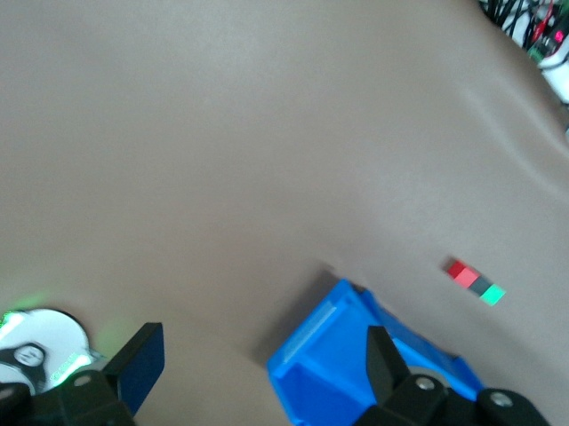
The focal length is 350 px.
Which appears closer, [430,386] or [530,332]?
[430,386]

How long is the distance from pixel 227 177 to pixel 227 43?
22.6cm

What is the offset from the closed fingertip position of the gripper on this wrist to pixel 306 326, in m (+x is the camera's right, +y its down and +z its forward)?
(0.048, 0.154, 0.515)

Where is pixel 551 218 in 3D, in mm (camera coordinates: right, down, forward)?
(498, 4, 643)

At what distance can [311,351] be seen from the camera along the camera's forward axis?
2.344 feet

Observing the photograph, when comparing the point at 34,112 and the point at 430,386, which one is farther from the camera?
the point at 34,112

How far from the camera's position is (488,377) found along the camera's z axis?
0.736 metres

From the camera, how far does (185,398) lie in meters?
0.762

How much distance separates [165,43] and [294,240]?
40.8cm

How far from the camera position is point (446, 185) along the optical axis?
62.9 cm

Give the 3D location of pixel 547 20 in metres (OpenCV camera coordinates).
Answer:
(0.417, -0.315, 0.550)

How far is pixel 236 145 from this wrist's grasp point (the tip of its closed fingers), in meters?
0.494

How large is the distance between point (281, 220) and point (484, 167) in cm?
38.3

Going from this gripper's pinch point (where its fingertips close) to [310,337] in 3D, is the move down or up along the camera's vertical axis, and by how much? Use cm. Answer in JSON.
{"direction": "down", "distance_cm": 16.6}

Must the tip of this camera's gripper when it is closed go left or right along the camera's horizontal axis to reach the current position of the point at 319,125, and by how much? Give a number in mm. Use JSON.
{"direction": "right", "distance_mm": 67}

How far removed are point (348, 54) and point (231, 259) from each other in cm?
42.4

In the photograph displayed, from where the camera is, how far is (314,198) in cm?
63.8

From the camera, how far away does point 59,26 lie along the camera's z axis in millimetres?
565

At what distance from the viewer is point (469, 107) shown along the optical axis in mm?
592

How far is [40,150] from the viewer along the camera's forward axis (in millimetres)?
620

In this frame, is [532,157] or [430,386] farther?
[532,157]

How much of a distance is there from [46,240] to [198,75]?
43.8 centimetres

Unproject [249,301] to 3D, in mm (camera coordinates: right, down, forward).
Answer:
(-76, 171, 695)

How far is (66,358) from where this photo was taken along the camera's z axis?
676 millimetres

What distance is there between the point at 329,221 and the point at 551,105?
16.97 inches
